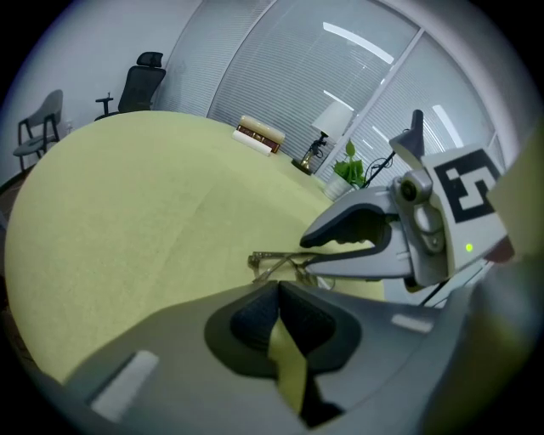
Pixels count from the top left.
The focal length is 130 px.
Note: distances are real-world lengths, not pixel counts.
Straight-line distance, pixel (230, 121) to pixel (296, 196): 39.6 inches.
Straight-line distance, pixel (212, 233) to pixel (169, 265): 2.2 inches.
Straight-line distance, pixel (199, 217) to pixel (237, 292): 4.0 inches.
Looking through the camera, pixel (212, 233) is about 5.3 inches away.
The picture puts pixel (230, 121) at a depth of 34.6 inches.
